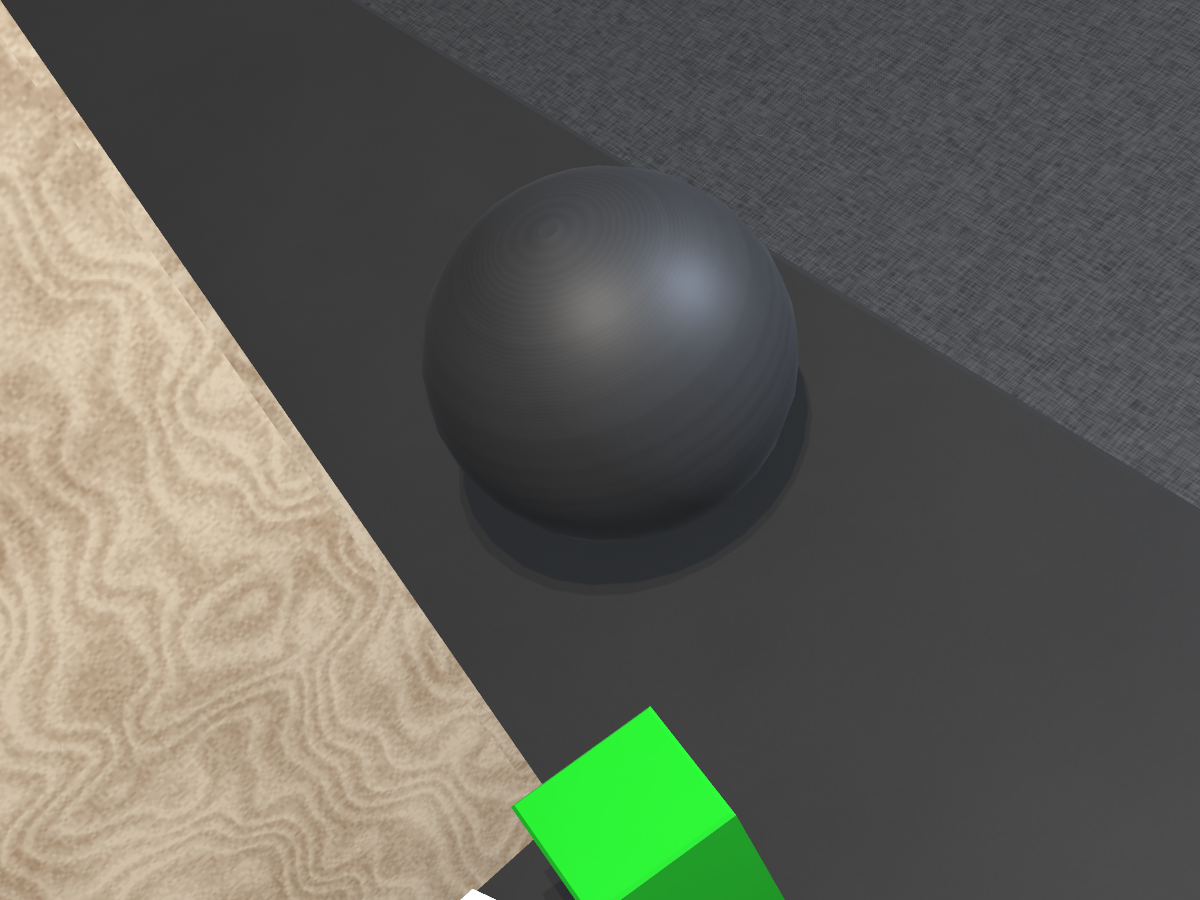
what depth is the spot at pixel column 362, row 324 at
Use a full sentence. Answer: The depth of the spot at pixel column 362, row 324 is 52.5 centimeters.
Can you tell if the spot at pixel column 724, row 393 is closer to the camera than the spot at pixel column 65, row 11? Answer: yes
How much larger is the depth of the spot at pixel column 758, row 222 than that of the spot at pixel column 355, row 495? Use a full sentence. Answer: The front-to-back separation from the spot at pixel column 355, row 495 back to the spot at pixel column 758, row 222 is 109.3 centimeters.
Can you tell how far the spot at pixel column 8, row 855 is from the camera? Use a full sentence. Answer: The camera is separated from the spot at pixel column 8, row 855 by 34.9 centimeters.
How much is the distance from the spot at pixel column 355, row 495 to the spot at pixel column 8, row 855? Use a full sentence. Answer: The distance of the spot at pixel column 355, row 495 from the spot at pixel column 8, row 855 is about 15.8 centimeters.
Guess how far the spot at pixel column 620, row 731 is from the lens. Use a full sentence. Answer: The spot at pixel column 620, row 731 has a depth from the camera of 38.9 centimeters.
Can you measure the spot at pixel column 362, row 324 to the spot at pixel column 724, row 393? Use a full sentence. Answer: Between the spot at pixel column 362, row 324 and the spot at pixel column 724, row 393, the distance is 13.3 centimeters.
